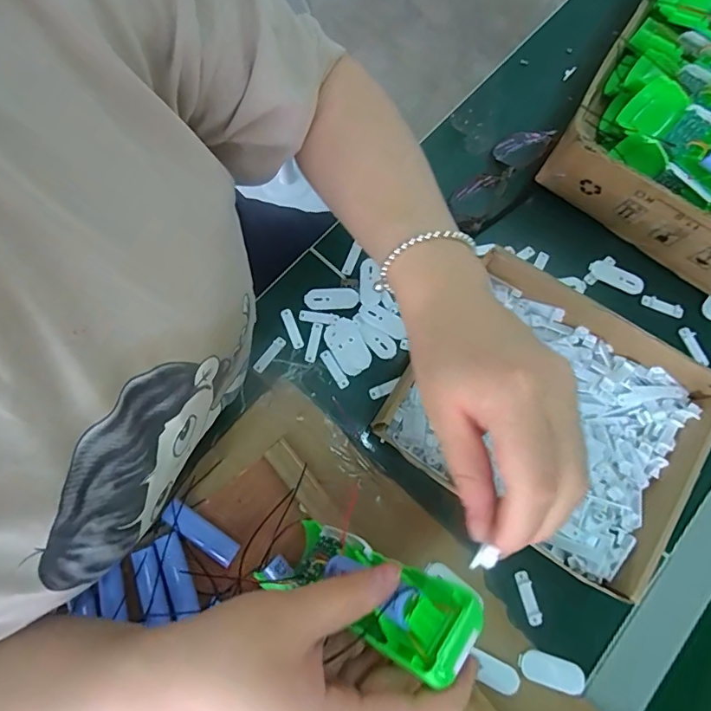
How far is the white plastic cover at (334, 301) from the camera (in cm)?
46.5
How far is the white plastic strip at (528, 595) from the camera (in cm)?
38.7
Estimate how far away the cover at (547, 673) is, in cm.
36.8
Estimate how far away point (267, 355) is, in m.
0.45
